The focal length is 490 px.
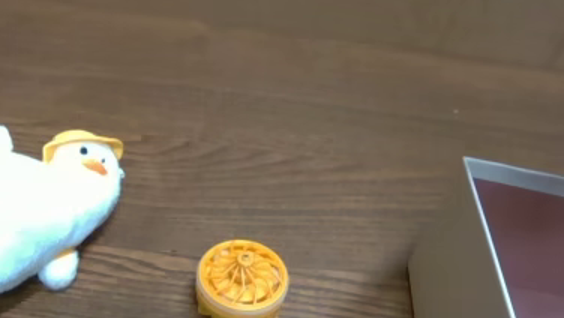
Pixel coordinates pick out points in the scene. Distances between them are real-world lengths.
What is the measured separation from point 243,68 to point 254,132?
117mm

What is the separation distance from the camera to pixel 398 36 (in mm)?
608

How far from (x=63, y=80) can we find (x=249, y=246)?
0.886ft

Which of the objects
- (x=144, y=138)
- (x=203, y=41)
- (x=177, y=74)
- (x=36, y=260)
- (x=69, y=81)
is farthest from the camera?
(x=203, y=41)

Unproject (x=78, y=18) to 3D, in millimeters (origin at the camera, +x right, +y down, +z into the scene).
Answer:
(-235, -162, 545)

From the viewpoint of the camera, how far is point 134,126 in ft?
1.319

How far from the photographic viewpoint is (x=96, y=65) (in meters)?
0.470

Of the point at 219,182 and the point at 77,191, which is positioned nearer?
the point at 77,191

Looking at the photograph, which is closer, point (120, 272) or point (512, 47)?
point (120, 272)

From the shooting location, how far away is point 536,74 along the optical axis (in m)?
0.628

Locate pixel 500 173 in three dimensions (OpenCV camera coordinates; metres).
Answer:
(0.119, 0.008, 0.279)

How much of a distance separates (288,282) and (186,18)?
0.395m

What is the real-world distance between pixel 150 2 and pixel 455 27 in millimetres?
365

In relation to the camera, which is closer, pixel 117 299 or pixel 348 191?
pixel 117 299

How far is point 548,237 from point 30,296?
11.95 inches

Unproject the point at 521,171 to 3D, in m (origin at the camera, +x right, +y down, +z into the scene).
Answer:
(0.131, 0.007, 0.279)

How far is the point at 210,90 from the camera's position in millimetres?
467

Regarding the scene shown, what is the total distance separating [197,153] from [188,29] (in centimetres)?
23.9

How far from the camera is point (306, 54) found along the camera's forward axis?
56.6 centimetres

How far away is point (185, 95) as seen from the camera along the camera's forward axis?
455mm

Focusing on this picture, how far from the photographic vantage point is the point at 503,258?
1.045 ft

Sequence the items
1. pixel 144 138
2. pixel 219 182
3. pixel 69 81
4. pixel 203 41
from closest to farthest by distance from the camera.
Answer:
1. pixel 219 182
2. pixel 144 138
3. pixel 69 81
4. pixel 203 41

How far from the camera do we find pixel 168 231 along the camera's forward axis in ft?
1.038
